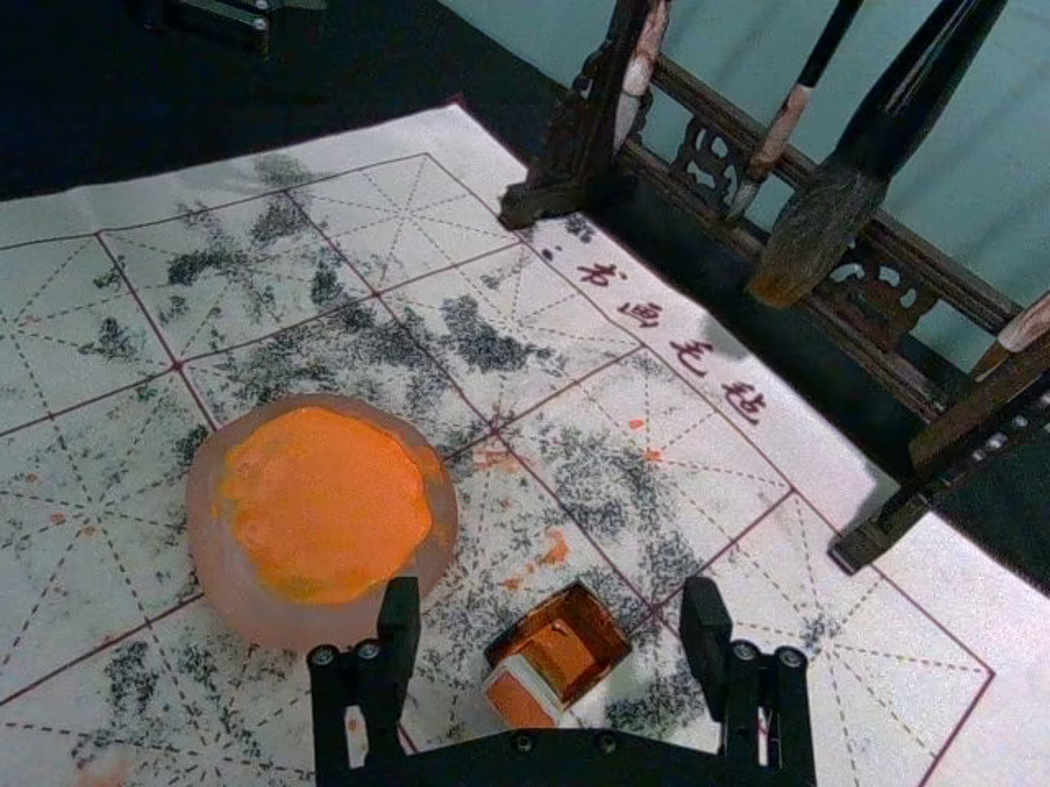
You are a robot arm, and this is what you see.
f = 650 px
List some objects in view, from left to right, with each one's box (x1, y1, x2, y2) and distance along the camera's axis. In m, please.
- white calligraphy felt mat: [0, 107, 1050, 787], 0.299 m
- round orange paint dish: [187, 394, 456, 649], 0.229 m
- wooden brush stand: [500, 0, 1050, 572], 0.277 m
- calligraphy brush: [614, 0, 671, 152], 0.314 m
- calligraphy brush: [727, 0, 863, 223], 0.267 m
- calligraphy brush: [748, 0, 1006, 308], 0.249 m
- calligraphy brush: [971, 292, 1050, 380], 0.219 m

